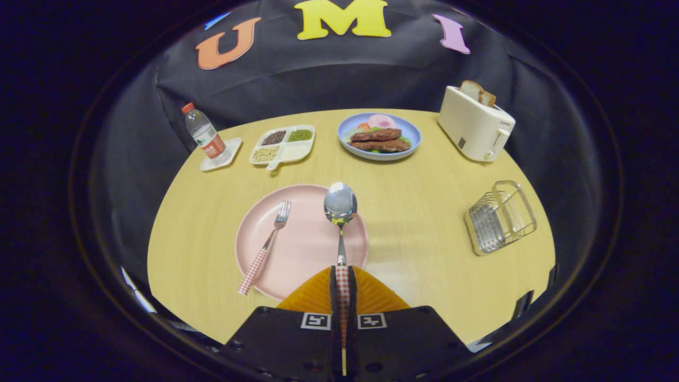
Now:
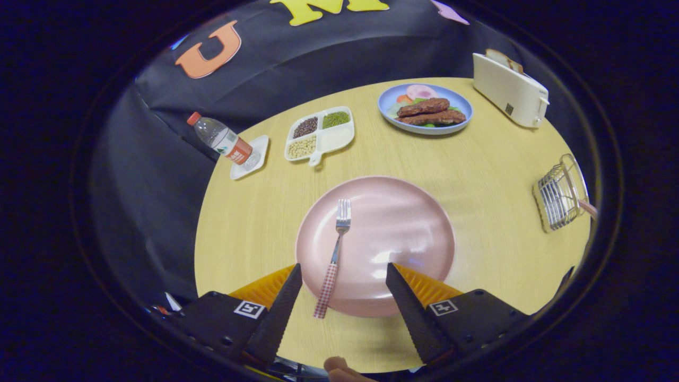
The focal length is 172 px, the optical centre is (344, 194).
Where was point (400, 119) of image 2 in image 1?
[351, 143]
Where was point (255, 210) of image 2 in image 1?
[214, 200]
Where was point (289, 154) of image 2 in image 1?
[253, 158]
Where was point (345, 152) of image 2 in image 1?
[298, 164]
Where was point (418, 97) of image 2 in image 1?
[376, 126]
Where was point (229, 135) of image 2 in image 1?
[210, 130]
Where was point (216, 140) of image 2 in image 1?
[198, 131]
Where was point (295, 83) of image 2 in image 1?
[280, 95]
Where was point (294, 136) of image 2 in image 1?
[262, 143]
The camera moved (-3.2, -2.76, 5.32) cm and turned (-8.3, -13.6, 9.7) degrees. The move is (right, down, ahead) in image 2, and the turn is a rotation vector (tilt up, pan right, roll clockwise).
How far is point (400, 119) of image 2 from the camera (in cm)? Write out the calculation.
In image 1: (351, 143)
Lens distortion: too large to triangulate
Estimated depth: about 28.4 cm
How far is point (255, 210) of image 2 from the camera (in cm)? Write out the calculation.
In image 1: (214, 200)
Lens distortion: too large to triangulate
Estimated depth: about 32.6 cm
